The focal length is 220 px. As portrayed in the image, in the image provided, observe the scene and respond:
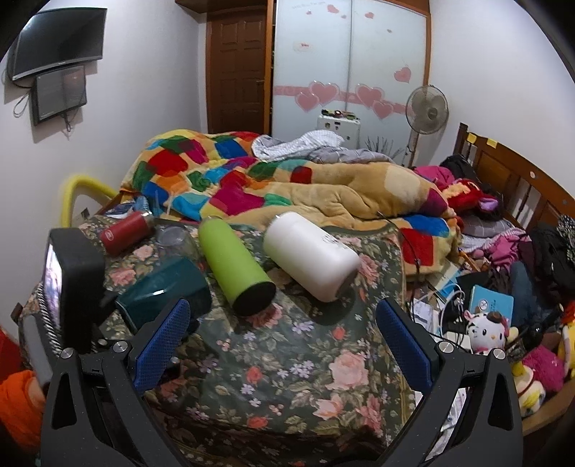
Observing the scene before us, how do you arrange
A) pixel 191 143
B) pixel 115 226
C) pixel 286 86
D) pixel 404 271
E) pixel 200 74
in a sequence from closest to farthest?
pixel 115 226 → pixel 404 271 → pixel 191 143 → pixel 286 86 → pixel 200 74

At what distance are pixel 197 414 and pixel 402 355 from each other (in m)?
0.241

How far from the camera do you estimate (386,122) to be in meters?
1.748

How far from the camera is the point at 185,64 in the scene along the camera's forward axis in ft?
5.843

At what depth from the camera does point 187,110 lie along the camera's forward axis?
214.2 cm

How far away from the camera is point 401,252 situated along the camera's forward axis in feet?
1.487

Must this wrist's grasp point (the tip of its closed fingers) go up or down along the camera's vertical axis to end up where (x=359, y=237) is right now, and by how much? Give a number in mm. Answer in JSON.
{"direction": "up", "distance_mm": 36}

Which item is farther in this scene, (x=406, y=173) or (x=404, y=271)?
(x=406, y=173)

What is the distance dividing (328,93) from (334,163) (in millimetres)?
1454

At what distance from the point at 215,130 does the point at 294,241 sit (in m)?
2.845

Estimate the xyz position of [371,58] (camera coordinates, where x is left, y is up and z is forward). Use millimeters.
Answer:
(-830, 1634, 1394)

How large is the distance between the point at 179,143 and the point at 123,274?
70.6 centimetres

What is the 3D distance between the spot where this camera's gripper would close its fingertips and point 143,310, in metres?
0.137

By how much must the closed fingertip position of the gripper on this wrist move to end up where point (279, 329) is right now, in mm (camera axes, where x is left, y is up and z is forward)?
(3, -85, 149)

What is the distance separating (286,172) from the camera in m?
0.798

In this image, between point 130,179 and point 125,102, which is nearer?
point 130,179

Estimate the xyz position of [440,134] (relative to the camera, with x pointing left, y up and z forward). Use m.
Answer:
(-1.361, 0.881, 1.380)

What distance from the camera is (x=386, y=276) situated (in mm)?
404

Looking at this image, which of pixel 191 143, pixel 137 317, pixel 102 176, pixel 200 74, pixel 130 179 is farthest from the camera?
pixel 200 74

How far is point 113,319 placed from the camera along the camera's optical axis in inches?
10.40

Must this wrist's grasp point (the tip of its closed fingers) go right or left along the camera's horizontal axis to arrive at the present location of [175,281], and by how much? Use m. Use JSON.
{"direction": "left", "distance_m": 0.102}

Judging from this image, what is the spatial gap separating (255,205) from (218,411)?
0.566 m

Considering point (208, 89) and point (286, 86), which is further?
point (208, 89)

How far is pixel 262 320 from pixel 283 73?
2.117 metres

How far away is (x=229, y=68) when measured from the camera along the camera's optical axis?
206.9 cm

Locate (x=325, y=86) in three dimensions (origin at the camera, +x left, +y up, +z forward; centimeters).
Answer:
(-41.5, 138.6, 166.4)

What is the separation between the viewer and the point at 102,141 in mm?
1067
